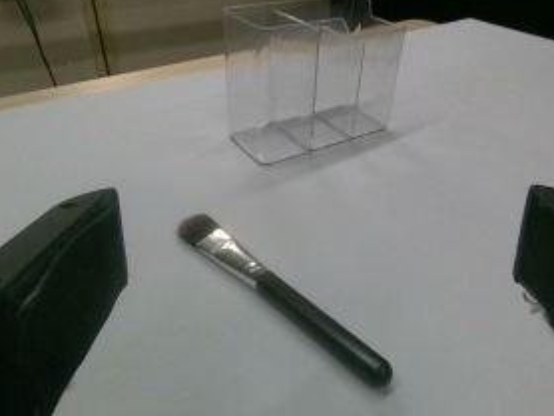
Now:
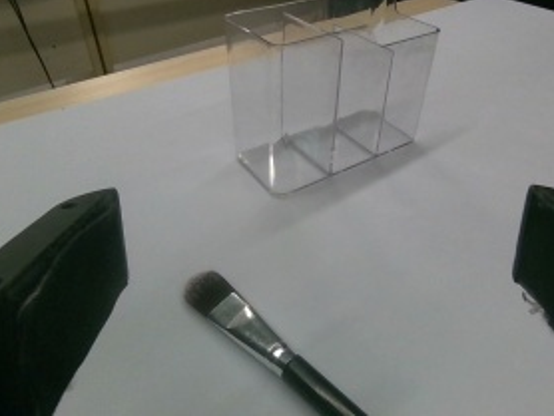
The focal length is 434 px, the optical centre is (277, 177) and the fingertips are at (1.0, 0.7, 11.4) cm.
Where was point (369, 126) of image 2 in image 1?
[347, 116]
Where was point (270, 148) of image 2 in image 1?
[257, 129]
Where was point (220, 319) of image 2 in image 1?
[207, 247]
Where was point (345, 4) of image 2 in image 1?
[328, 9]
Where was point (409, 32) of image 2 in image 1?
[380, 30]
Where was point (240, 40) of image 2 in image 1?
[234, 35]
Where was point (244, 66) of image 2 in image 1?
[236, 53]
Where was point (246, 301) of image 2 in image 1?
[230, 237]
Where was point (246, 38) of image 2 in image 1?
[239, 31]
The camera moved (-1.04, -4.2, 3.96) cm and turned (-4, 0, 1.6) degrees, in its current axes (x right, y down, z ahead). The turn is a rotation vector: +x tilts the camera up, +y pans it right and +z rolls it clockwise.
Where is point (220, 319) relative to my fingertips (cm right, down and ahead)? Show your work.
Match in image 1: (207, 247)
Lens distortion: small
Without the rotation = (207, 247) rotated by (4, 0, -1.6) degrees = (209, 218)
Shift in y = 218 − 319 = -101 px
Pixels from centre = 218 − 177 = 41 px
Depth = (focal length × move down − pixels from centre × move ahead) / shift = (434 × (-4.2) − 41 × 3.96) / (-101) = (-1822.8 − 162.36) / (-101) = -1985.16 / (-101) = 19.7 cm
Right of the camera = (x − centre x) × depth / focal length = (220 − 277) × 19.7 / 434 = -2.6 cm
Down from the camera = (y − centre y) × depth / focal length = (319 − 177) × 19.7 / 434 = 6.4 cm
Offset = (right, down, depth) − fingertips = (-2.6, 6.4, 19.7) − (1.0, 0.7, 11.4) = (-3.6, 5.7, 8.3) cm
Would closing now pinch that exact spot? no
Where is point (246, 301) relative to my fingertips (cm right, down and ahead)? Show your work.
Match in image 1: (230, 237)
Lens distortion: small
Without the rotation = (230, 237) rotated by (4, 0, -1.6) degrees = (232, 208)
Shift in y = 208 − 301 = -93 px
Pixels from centre = 208 − 177 = 31 px
Depth = (focal length × move down − pixels from centre × move ahead) / shift = (434 × (-4.2) − 31 × 3.96) / (-93) = (-1822.8 − 122.76) / (-93) = -1945.56 / (-93) = 20.9 cm
Right of the camera = (x − centre x) × depth / focal length = (246 − 277) × 20.9 / 434 = -1.5 cm
Down from the camera = (y − centre y) × depth / focal length = (301 − 177) × 20.9 / 434 = 6.0 cm
Offset = (right, down, depth) − fingertips = (-1.5, 6.0, 20.9) − (1.0, 0.7, 11.4) = (-2.5, 5.3, 9.5) cm
Would closing now pinch that exact spot? no
